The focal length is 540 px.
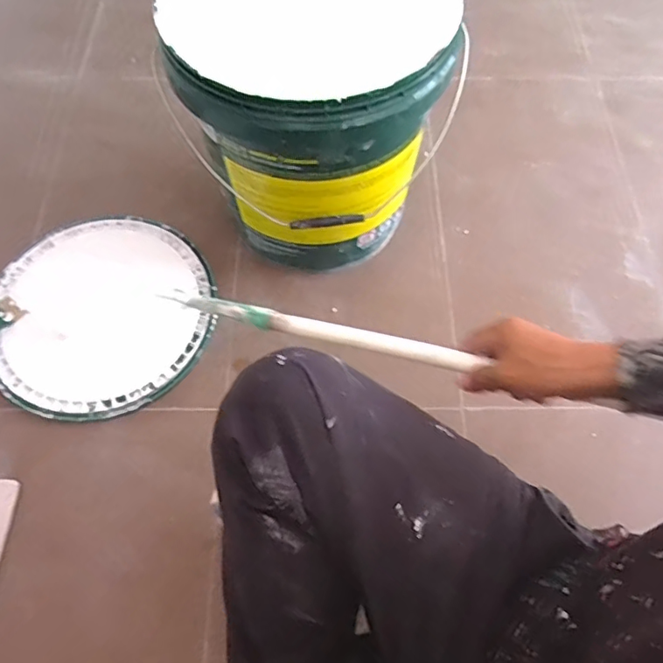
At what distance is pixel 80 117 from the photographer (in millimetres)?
955

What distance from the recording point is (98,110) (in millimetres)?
962

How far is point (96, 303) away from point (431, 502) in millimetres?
542

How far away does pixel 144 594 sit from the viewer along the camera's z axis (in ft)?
2.006

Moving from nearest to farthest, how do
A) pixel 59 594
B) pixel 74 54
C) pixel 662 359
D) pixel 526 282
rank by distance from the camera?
pixel 662 359 < pixel 59 594 < pixel 526 282 < pixel 74 54

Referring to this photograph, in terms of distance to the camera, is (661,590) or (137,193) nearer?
(661,590)

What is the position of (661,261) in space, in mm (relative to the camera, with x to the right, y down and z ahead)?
(503, -107, 830)

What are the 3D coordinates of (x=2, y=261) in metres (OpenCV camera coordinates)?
(-0.500, -0.106, 0.828)

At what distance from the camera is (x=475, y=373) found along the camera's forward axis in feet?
1.697

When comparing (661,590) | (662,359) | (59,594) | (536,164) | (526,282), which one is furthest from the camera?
(536,164)

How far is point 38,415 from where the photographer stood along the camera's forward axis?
2.284 ft

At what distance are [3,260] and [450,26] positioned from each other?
0.708m

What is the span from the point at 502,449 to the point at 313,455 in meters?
0.366

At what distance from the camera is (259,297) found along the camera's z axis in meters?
0.766

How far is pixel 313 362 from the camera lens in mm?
458

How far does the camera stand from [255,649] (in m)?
0.468

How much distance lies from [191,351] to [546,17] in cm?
98.8

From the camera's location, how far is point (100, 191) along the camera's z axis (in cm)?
88.0

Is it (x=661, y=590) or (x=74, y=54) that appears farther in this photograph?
(x=74, y=54)

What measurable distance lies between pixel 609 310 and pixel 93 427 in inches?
28.51

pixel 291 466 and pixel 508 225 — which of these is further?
pixel 508 225

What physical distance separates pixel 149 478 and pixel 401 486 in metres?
0.359

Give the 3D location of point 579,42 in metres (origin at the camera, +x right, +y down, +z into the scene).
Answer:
(0.480, -0.560, 1.055)
